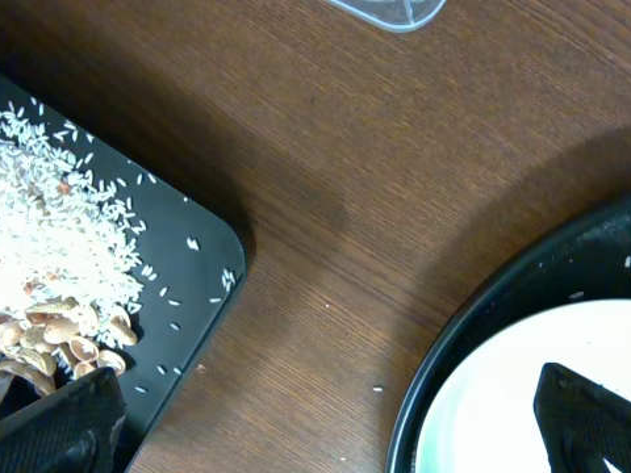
* **more distant of point (354,410) / point (583,243):** point (354,410)
* **estimated depth of point (420,354):** 23.7 centimetres
* **point (494,213) distance from lens:** 22.0 centimetres
* **farther target (point (447,175), point (132,426)):** point (132,426)
* **distance from point (494,213) to point (132,426):** 25.2 centimetres
* **point (171,159) depth:** 24.4 centimetres
